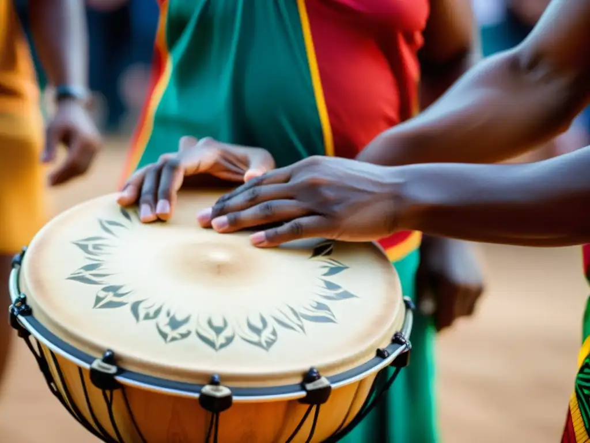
Input: How broad is the black tuning lug at pixel (105,372)?
Output: 2.5 cm.
Input: Width across the metal tuning lug at pixel (215,396), please.
Output: 3.1 cm.
Input: How long does the drum head measure from end to end?
Output: 36.6 cm.
